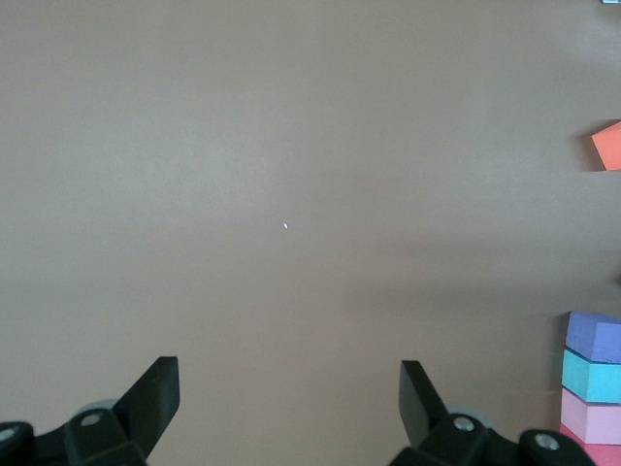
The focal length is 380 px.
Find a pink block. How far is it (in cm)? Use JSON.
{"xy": [594, 421], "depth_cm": 57.0}
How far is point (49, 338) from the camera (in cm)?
63.8
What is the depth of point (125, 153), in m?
0.60
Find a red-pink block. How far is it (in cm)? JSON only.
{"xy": [606, 140], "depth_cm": 55.8}
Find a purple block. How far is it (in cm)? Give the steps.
Pixel: (594, 334)
Edge pixels: (592, 360), (596, 314)
Size in the image = √((596 − 592)² + (360 − 314)²) = 46 px
Physical size ≈ 7.3 cm
Depth = focal length × physical size ÷ size in the image = 380 × 7.3 ÷ 46 = 60.3 cm
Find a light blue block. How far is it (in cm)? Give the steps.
Pixel: (594, 381)
Edge pixels: (590, 401), (593, 362)
Size in the image = √((593 − 590)² + (401 − 362)²) = 39 px
Physical size ≈ 6.2 cm
Depth = focal length × physical size ÷ size in the image = 380 × 6.2 ÷ 39 = 60.4 cm
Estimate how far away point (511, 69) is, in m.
0.58
